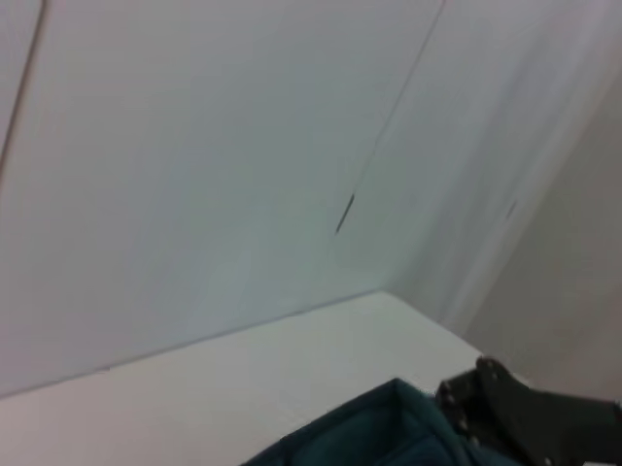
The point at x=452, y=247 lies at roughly 105 centimeters from the camera.
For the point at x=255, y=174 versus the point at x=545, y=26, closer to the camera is the point at x=255, y=174.
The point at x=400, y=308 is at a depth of 84 centimeters.
